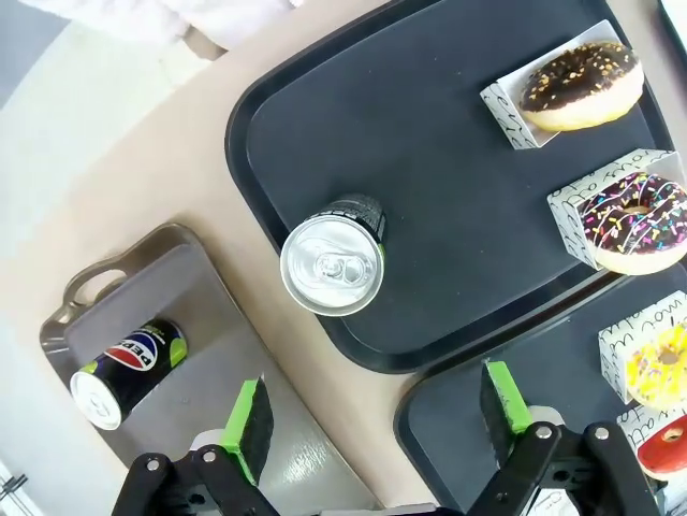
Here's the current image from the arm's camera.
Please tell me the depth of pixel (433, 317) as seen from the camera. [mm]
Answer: 314mm
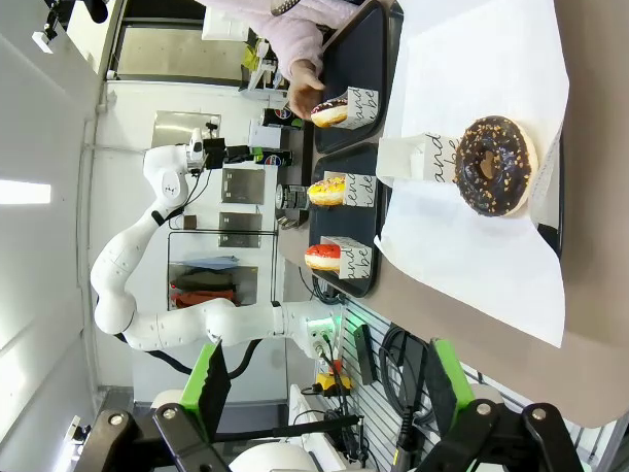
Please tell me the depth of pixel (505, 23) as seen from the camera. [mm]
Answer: 304mm
